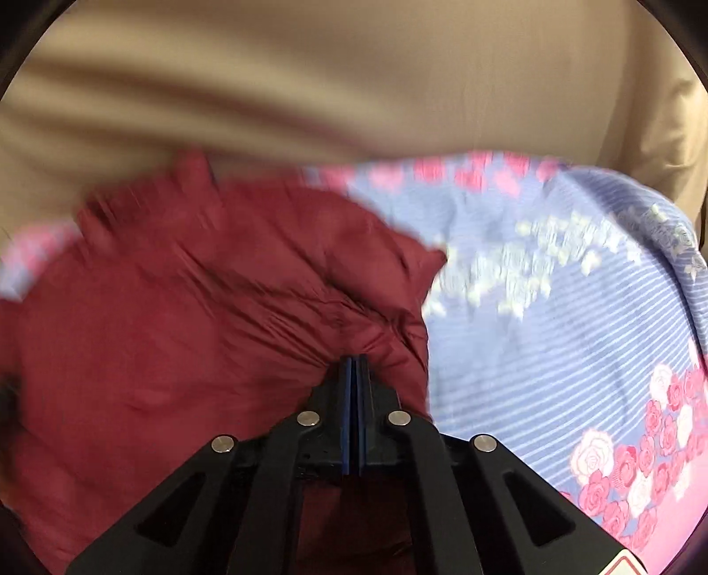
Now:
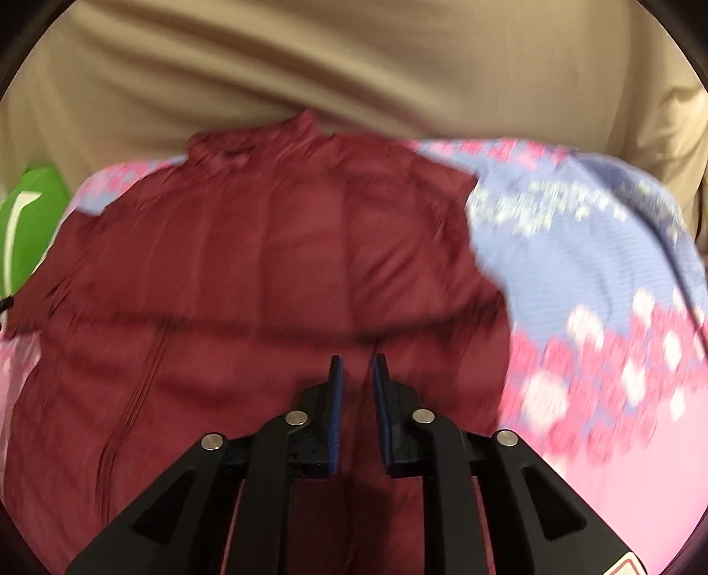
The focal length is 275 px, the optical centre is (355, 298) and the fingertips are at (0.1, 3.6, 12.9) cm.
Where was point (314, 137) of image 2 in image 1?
[203, 190]
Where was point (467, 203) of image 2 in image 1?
[430, 288]
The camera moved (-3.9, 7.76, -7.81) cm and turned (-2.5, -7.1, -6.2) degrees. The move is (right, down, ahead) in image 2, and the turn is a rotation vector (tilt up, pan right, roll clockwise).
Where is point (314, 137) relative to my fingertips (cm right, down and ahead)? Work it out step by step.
Same point in image 1: (203, 190)
Lens distortion: too large to triangulate
Depth by eye: about 27.2 cm
Right of the camera: about -4.7 cm
Down from the camera: about -18.3 cm
From the fingertips = (right, down, depth) - fingertips = (-4.7, -18.3, 27.2) - (0.1, 3.6, 12.9) = (-4.8, -21.9, 14.3) cm
Between the fingers? no
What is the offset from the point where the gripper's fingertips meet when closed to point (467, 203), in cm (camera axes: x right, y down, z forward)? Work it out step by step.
Same point in image 1: (430, 288)
Lens distortion: too large to triangulate
Depth by eye: about 25.0 cm
Right of the camera: about 11.3 cm
Down from the camera: about -9.6 cm
From the fingertips = (right, down, depth) - fingertips = (11.3, -9.6, 25.0) - (0.1, 3.6, 12.9) = (11.2, -13.2, 12.1) cm
Between the fingers? no
